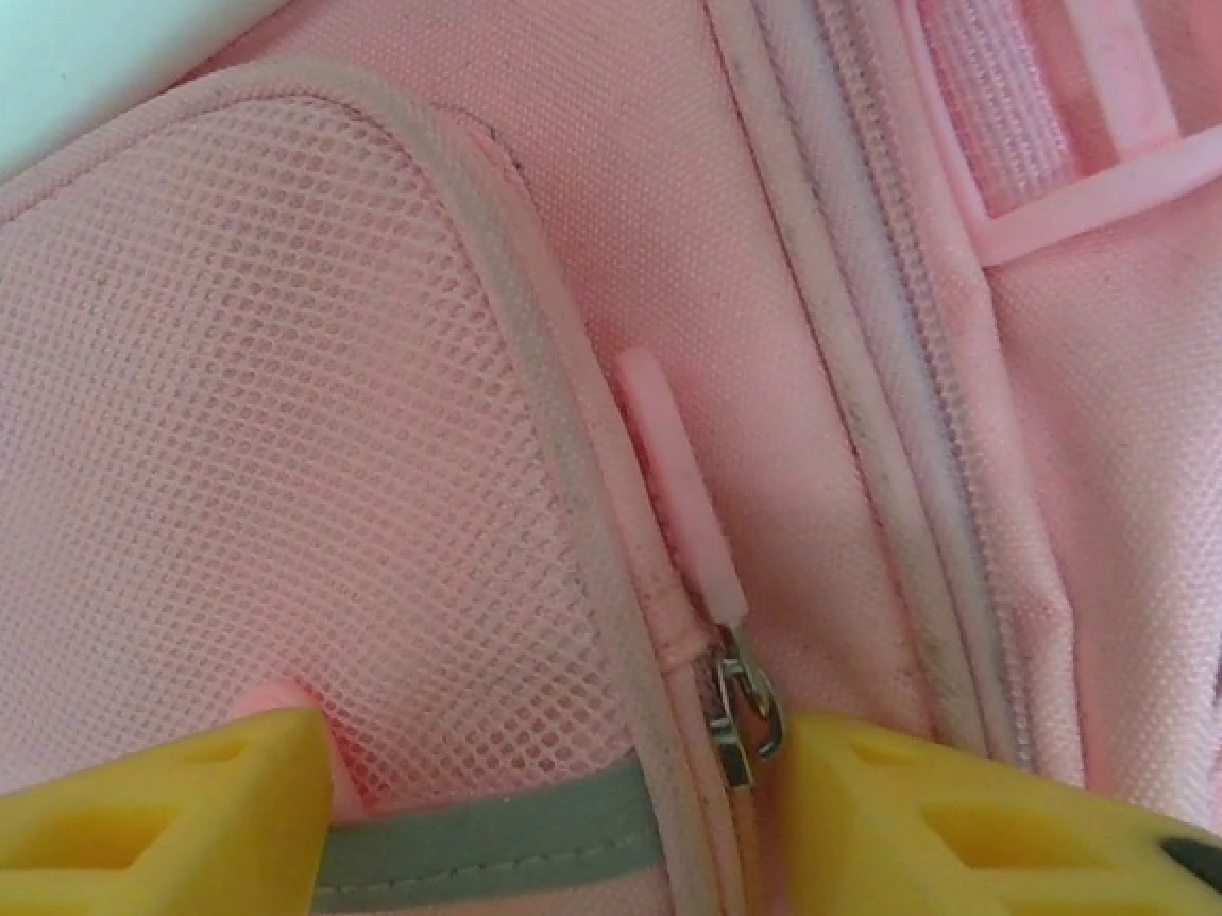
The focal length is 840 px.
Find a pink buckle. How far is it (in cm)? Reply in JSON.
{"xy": [1048, 107], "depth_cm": 8.1}
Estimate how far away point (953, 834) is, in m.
0.071
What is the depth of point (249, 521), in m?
0.097
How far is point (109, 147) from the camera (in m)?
0.101
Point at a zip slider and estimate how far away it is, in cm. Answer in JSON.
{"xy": [742, 691], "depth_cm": 9.0}
